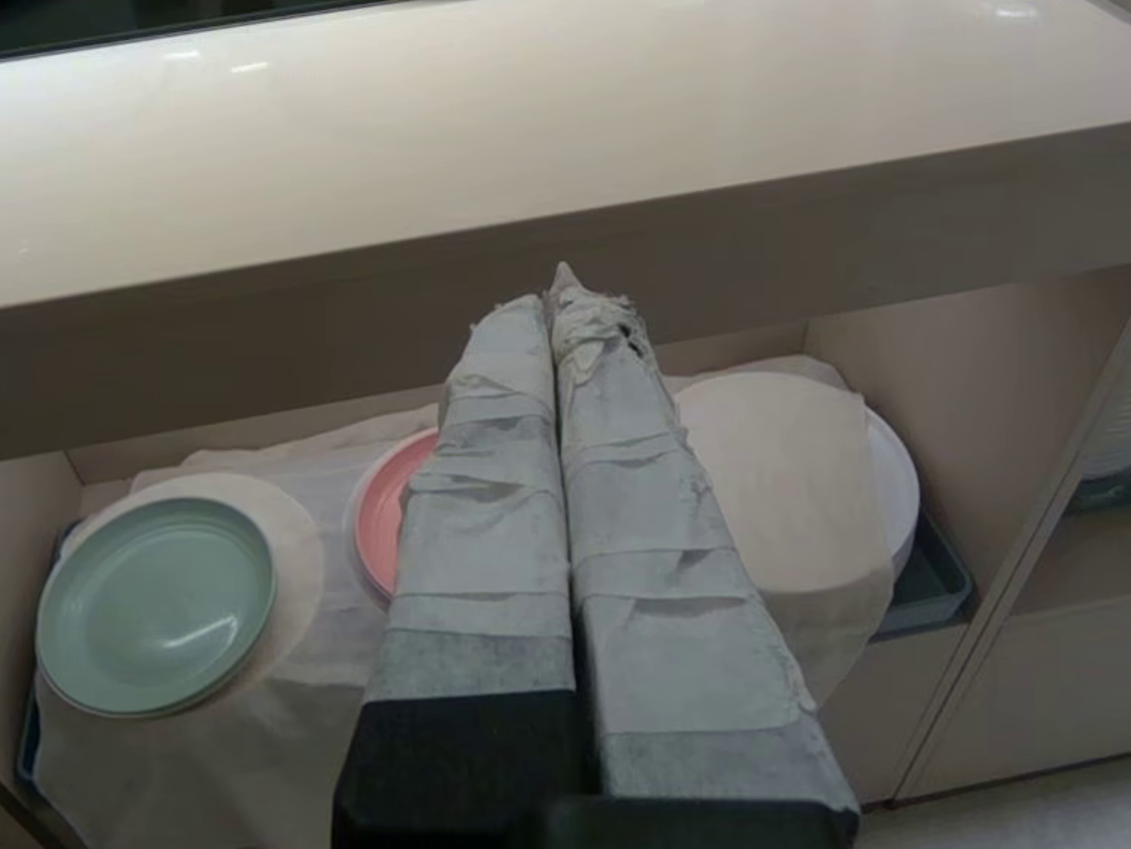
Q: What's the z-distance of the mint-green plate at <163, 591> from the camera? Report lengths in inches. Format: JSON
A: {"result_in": 30.1}
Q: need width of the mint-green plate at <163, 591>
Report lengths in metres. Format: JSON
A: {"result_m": 0.185}
